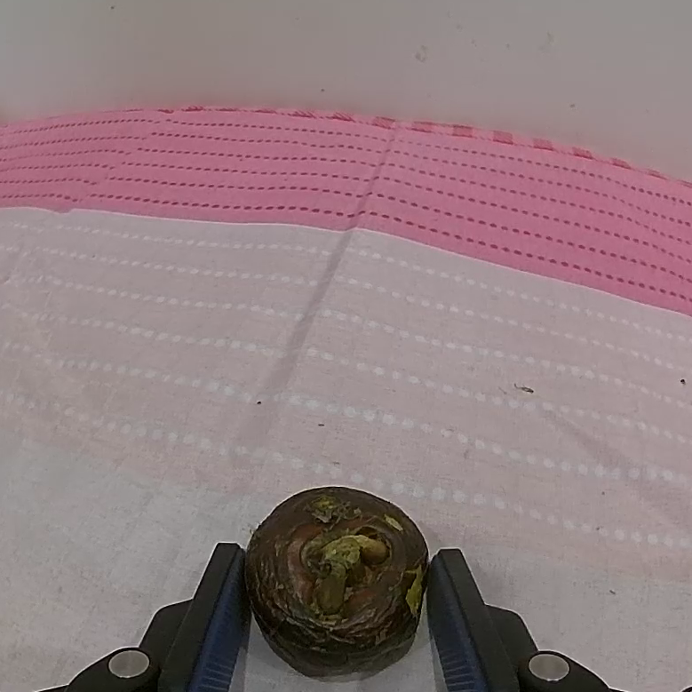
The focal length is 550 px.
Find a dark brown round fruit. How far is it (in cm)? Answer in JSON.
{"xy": [335, 565], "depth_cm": 10.6}
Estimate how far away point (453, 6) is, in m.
0.26
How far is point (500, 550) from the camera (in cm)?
13.3
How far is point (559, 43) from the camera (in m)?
0.26
